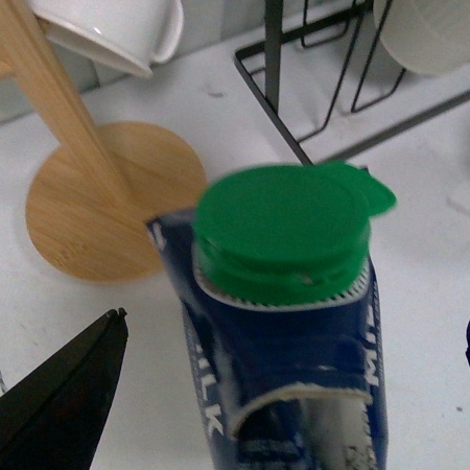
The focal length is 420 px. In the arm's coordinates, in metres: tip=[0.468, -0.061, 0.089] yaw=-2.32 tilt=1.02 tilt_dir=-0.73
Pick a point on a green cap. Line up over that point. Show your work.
Green cap: pixel (283, 230)
Where the gripper would land: (286, 313)
Error right in the picture ≈ -0.003 m
Error up in the picture ≈ 0.003 m
Picture right, in the arm's axes = (cos(yaw), sin(yaw)) = (cos(-2.32), sin(-2.32)) = (-0.681, -0.732)
Picture up, in the arm's axes = (-sin(yaw), cos(yaw)) = (0.732, -0.681)
Move = error right × picture right + error up × picture up = -0.003 × (-0.681, -0.732) + 0.003 × (0.732, -0.681) = (0.004, 0.000) m
Goal = tip + move = (0.468, -0.061) + (0.004, 0.000) = (0.472, -0.061) m
Distance to move = √(0.004² + 0.000²) = 0.004 m
Lined up already (within 0.02 m)? 0.004 < 0.02, so yes
